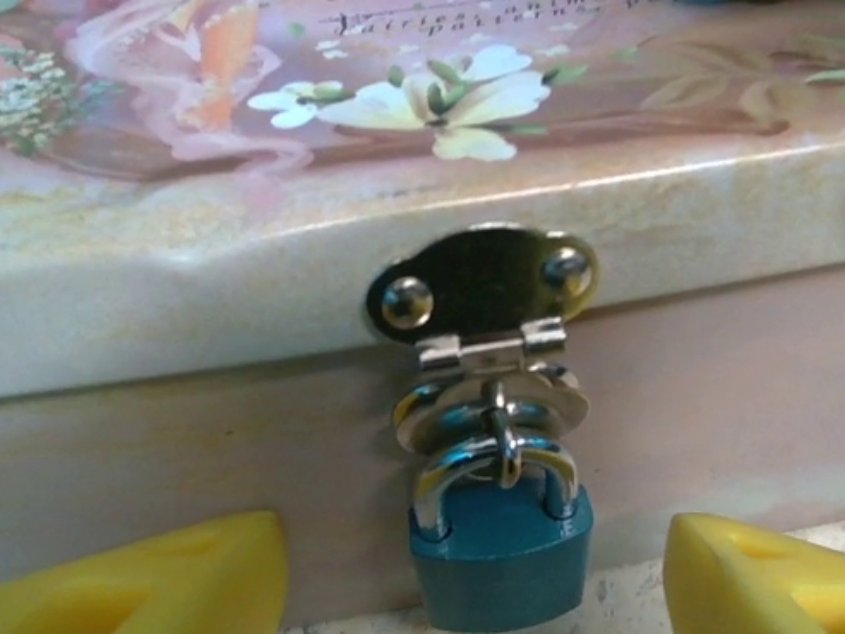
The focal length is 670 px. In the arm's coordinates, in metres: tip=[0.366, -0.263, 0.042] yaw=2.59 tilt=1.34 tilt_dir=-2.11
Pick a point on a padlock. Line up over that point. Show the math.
Padlock: at (503, 540)
Where the gripper would land: (473, 547)
Error right in the picture ~ 0.003 m
Error up in the picture ~ -0.004 m
Picture right, in the arm's axes = (cos(yaw), sin(yaw)) = (cos(2.59), sin(2.59)) = (-0.852, 0.524)
Picture up, in the arm's axes = (-sin(yaw), cos(yaw)) = (-0.524, -0.852)
Move = error right * picture right + error up * picture up = 0.003 * (-0.852, 0.524) + (-0.004) * (-0.524, -0.852) = (0.000, 0.005) m
Goal = tip + move = (0.366, -0.263) + (0.000, 0.005) = (0.366, -0.258) m
Length of the move = sqrt(0.000**2 + 0.005**2) = 0.005 m
Lined up before moving (within 0.02 m)? 0.005 < 0.02, so yes
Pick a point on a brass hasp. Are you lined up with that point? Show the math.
Brass hasp: at (485, 290)
Where the gripper would land: (473, 547)
Error right in the picture ~ 0.003 m
Error up in the picture ~ 0.004 m
Picture right, in the arm's axes = (cos(yaw), sin(yaw)) = (cos(2.59), sin(2.59)) = (-0.852, 0.524)
Picture up, in the arm's axes = (-sin(yaw), cos(yaw)) = (-0.524, -0.852)
Move = error right * picture right + error up * picture up = 0.003 * (-0.852, 0.524) + 0.004 * (-0.524, -0.852) = (-0.005, -0.002) m
Goal = tip + move = (0.366, -0.263) + (-0.005, -0.002) = (0.361, -0.265) m
Length of the move = sqrt((-0.005)**2 + (-0.002)**2) = 0.005 m
Lined up (within 0.02 m)? 0.005 < 0.02, so yes
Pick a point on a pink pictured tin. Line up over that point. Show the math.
Pink pictured tin: at (259, 98)
Where the gripper would land: (473, 547)
Error right in the picture ~ -0.024 m
Error up in the picture ~ 0.029 m
Picture right, in the arm's axes = (cos(yaw), sin(yaw)) = (cos(2.59), sin(2.59)) = (-0.852, 0.524)
Picture up, in the arm's axes = (-sin(yaw), cos(yaw)) = (-0.524, -0.852)
Move = error right * picture right + error up * picture up = -0.024 * (-0.852, 0.524) + 0.029 * (-0.524, -0.852) = (0.005, -0.037) m
Goal = tip + move = (0.366, -0.263) + (0.005, -0.037) = (0.371, -0.300) m
Length of the move = sqrt(0.005**2 + (-0.037)**2) = 0.037 m
Lined up before moving (within 0.02 m)? 0.037 >= 0.02, so no
